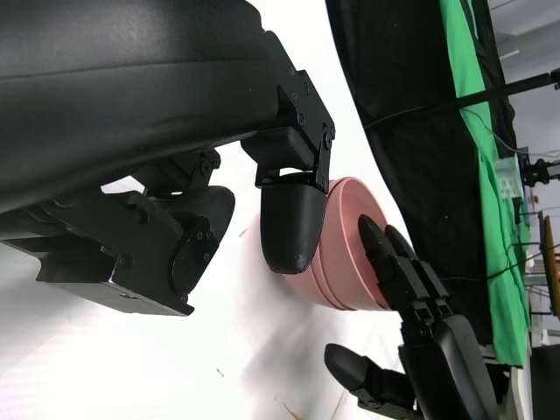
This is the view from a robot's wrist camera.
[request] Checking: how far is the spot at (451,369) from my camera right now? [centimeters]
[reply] Around 23.2 centimeters.
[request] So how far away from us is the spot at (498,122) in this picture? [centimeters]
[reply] Its depth is about 109.5 centimeters.
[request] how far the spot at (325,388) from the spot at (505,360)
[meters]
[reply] Close to 0.953 meters.
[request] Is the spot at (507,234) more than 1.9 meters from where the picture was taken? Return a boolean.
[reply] false
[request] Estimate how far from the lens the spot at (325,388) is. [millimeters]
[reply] Depth: 368 millimeters.
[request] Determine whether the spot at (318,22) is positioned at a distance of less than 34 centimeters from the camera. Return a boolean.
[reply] false
